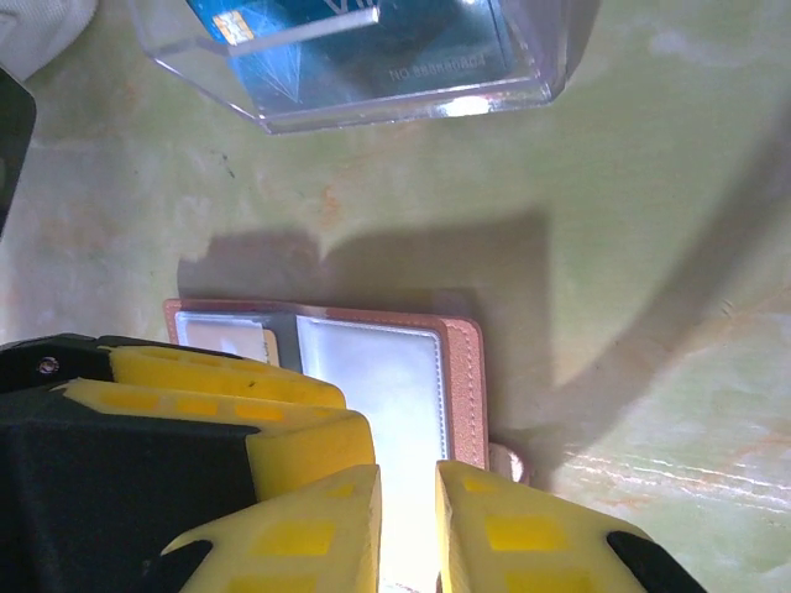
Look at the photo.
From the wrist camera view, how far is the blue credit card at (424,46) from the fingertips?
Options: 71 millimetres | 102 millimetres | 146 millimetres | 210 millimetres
102 millimetres
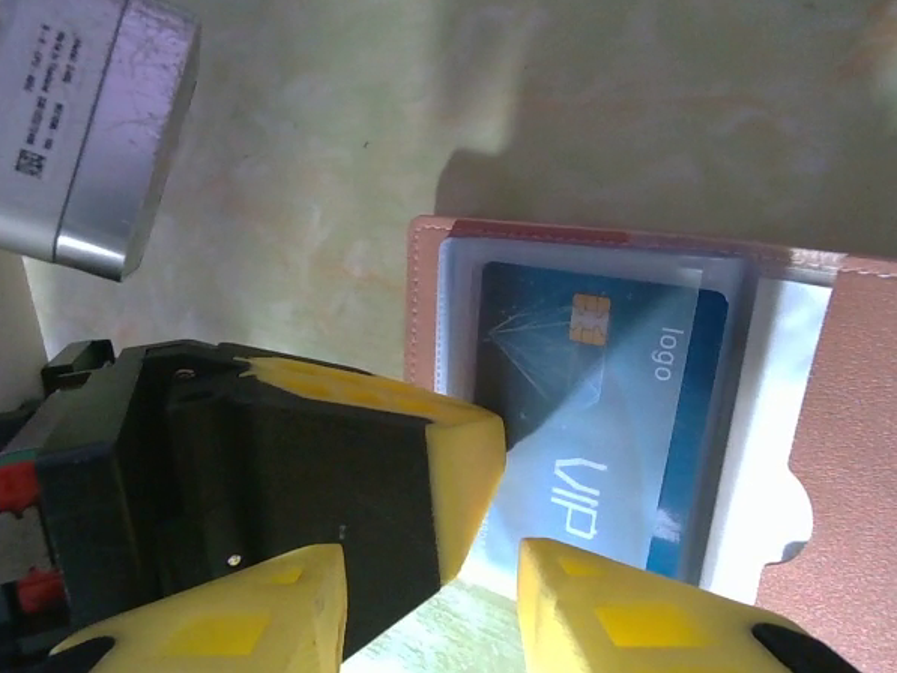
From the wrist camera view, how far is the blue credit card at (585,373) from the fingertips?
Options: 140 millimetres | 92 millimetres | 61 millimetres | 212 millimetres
61 millimetres
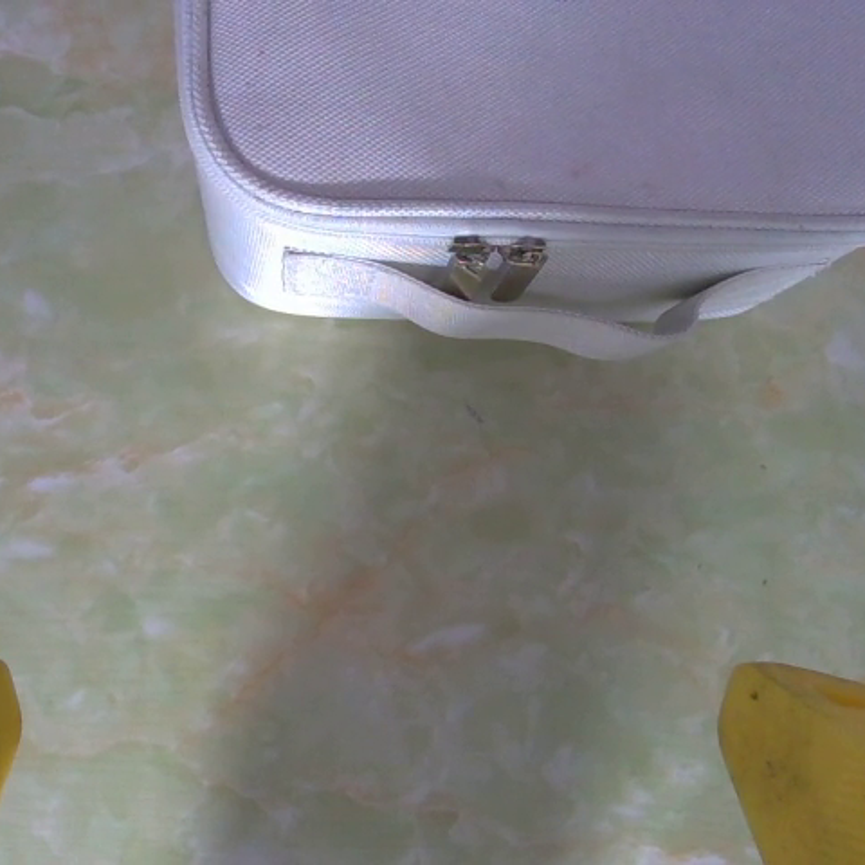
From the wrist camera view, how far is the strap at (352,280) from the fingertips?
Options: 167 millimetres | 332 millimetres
167 millimetres
